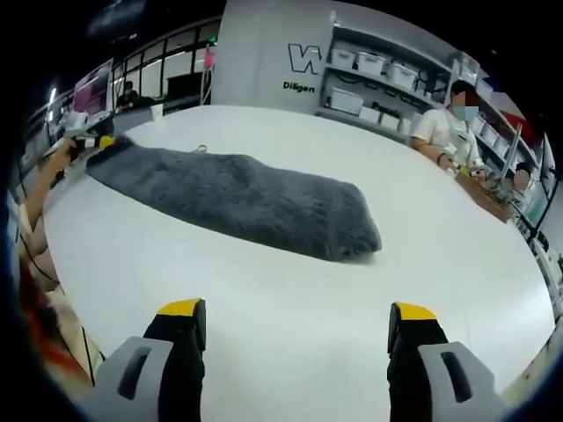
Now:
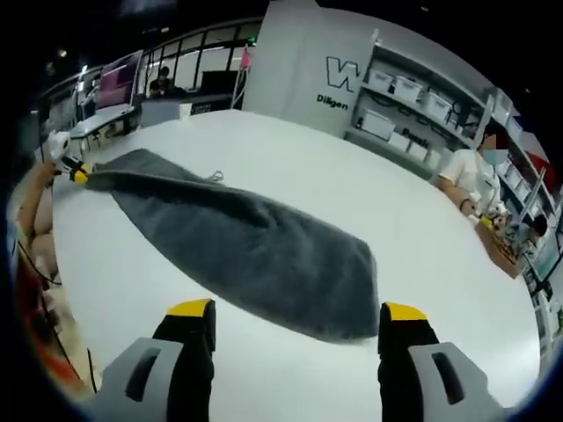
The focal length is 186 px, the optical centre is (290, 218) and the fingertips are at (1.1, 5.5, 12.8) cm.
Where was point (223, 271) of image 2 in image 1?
[218, 211]
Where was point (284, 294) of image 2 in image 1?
[280, 222]
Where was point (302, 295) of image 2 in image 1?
[298, 224]
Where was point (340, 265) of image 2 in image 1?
[330, 197]
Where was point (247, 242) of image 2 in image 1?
[237, 187]
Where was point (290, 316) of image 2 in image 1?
[289, 239]
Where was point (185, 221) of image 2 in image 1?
[177, 181]
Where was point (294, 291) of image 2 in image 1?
[290, 220]
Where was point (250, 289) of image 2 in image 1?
[247, 221]
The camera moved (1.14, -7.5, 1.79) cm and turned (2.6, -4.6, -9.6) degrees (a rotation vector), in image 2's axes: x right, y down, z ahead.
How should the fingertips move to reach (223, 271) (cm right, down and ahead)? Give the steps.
In image 1: (218, 211)
Lens distortion: too large to triangulate
Depth by eye: about 20.6 cm
Right of the camera: about -8.1 cm
Down from the camera: about 6.3 cm
From the fingertips = (right, down, depth) - fingertips = (-8.1, 6.3, 20.6) - (1.1, 5.5, 12.8) = (-9.2, 0.8, 7.8) cm
Between the fingers? no
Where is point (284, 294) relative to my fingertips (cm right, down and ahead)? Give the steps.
In image 1: (280, 222)
Lens distortion: too large to triangulate
Depth by eye: about 20.0 cm
Right of the camera: about -0.7 cm
Down from the camera: about 8.7 cm
From the fingertips = (right, down, depth) - fingertips = (-0.7, 8.7, 20.0) - (1.1, 5.5, 12.8) = (-1.8, 3.2, 7.2) cm
Between the fingers? no
